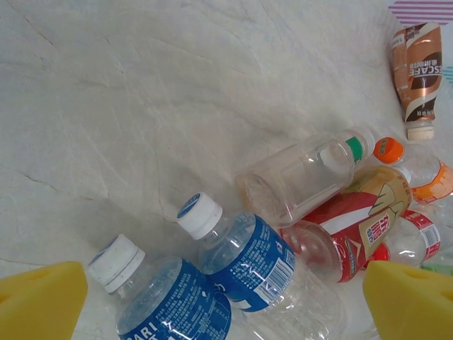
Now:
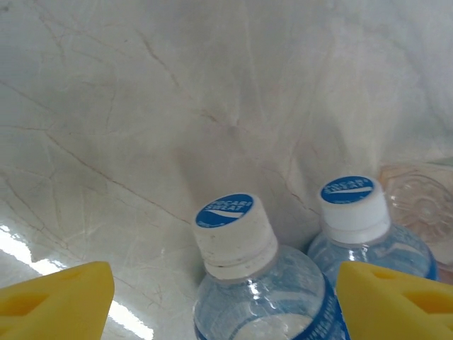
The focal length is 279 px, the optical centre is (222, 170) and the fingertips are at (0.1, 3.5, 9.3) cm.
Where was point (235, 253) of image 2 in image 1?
[110, 272]
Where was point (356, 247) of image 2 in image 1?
[207, 237]
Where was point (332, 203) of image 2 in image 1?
[179, 218]
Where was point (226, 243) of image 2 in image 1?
[102, 268]
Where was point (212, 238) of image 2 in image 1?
[94, 268]
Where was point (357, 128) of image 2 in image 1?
[201, 161]
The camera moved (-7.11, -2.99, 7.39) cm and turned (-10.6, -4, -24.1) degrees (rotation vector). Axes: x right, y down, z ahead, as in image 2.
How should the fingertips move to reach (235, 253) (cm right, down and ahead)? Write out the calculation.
In image 1: (110, 272)
Lens distortion: small
Corrected for the turn = (110, 272) rotated by (10.6, 4, 24.1) degrees = (115, 170)
Parallax in x = 115 - 235 = -120 px
Pixels from centre = 115 - 222 = -107 px
Depth = (focal length · move right - pixels from centre · move ahead) / parallax = (279 · (-7.11) - (-107) · 7.39) / (-120) = (-1983.69 - (-790.73)) / (-120) = -1192.96 / (-120) = 9.9 cm
Right of the camera = (x - centre x) · depth / focal length = (235 - 222) · 9.9 / 279 = 0.5 cm
Down from the camera = (y - centre y) · depth / focal length = (253 - 170) · 9.9 / 279 = 2.9 cm
Offset = (right, down, depth) - fingertips = (0.5, 2.9, 9.9) - (0.1, 3.5, 9.3) = (0.4, -0.6, 0.6) cm
Would closing now pinch that exact spot? maybe
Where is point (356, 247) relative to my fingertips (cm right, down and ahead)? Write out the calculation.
In image 1: (207, 237)
Lens distortion: small
Corrected for the turn = (207, 237) rotated by (10.6, 4, 24.1) degrees = (211, 178)
Parallax in x = 211 - 356 = -145 px
Pixels from centre = 211 - 222 = -11 px
Depth = (focal length · move right - pixels from centre · move ahead) / parallax = (279 · (-7.11) - (-11) · 7.39) / (-145) = (-1983.69 - (-81.29)) / (-145) = -1902.4 / (-145) = 13.1 cm
Right of the camera = (x - centre x) · depth / focal length = (356 - 222) · 13.1 / 279 = 6.3 cm
Down from the camera = (y - centre y) · depth / focal length = (247 - 170) · 13.1 / 279 = 3.6 cm
Offset = (right, down, depth) - fingertips = (6.3, 3.6, 13.1) - (0.1, 3.5, 9.3) = (6.2, 0.1, 3.8) cm
Would closing now pinch that exact spot? no
